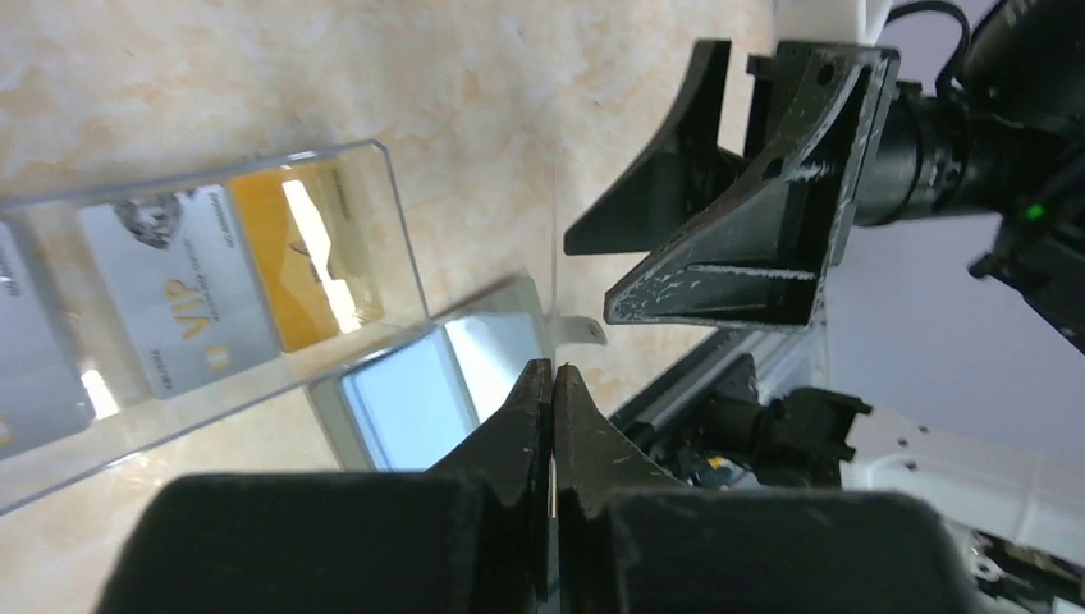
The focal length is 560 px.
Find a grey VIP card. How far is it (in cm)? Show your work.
Position in the image: (164, 237)
Endpoints: (150, 196), (213, 380)
Size in pixels = √((213 - 150)² + (380 - 196)²) = 194 px
Physical size ≈ 8.6 cm
Distance from the camera = focal length × physical size / size in pixels = 560 × 8.6 / 194 = 24.8 cm
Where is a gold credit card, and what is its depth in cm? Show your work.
Position in the image: (296, 214)
Endpoints: (282, 168), (339, 333)
Size in pixels = √((339 - 282)² + (333 - 168)²) = 175 px
Physical size ≈ 8.7 cm
Distance from the camera = focal length × physical size / size in pixels = 560 × 8.7 / 175 = 27.8 cm
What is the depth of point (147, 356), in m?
0.239
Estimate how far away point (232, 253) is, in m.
0.254
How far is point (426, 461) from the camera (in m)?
0.339
